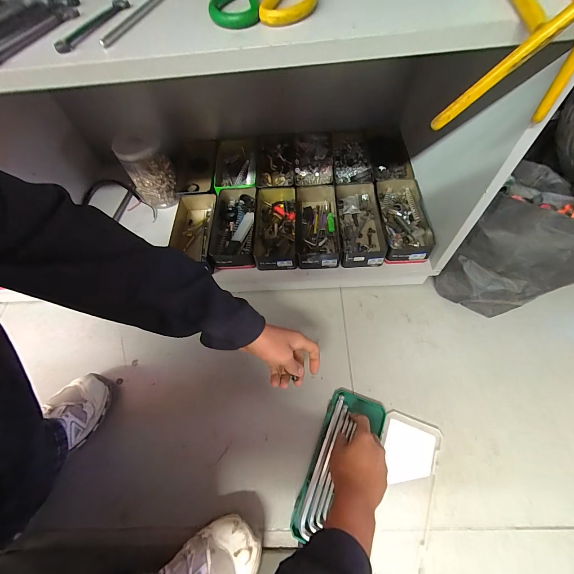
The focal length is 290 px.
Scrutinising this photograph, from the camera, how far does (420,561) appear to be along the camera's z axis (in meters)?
0.427

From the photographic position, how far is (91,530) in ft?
1.600

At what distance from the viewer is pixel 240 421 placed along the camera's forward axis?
0.546 m

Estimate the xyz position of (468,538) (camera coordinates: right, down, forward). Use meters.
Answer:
(0.277, 0.383, 0.439)

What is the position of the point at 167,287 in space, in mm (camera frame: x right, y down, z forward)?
(-133, 1, 327)

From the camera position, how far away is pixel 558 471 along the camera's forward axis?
1.567 feet

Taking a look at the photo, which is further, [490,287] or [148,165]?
[148,165]

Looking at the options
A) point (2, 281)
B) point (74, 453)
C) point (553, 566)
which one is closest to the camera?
point (2, 281)

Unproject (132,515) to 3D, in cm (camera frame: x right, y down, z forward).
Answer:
(-26.0, 38.6, 49.3)

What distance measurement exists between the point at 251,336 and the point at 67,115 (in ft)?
2.532

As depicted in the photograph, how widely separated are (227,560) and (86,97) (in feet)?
3.154

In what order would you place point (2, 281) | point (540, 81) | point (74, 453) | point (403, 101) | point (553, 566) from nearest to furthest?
1. point (2, 281)
2. point (540, 81)
3. point (553, 566)
4. point (74, 453)
5. point (403, 101)

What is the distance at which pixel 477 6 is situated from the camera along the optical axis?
494 mm

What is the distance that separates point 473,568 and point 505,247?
504mm

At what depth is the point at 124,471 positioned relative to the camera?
0.522m

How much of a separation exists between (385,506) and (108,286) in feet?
1.688

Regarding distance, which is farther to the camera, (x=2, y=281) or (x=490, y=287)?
(x=490, y=287)

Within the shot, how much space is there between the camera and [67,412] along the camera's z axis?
0.516 metres

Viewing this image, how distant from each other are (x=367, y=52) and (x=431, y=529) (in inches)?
24.80

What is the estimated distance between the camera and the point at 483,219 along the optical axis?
0.508 metres

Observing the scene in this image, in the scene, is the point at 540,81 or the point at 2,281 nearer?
the point at 2,281

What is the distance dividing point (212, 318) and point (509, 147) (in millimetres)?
417

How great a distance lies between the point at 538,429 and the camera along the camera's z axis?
0.506 meters
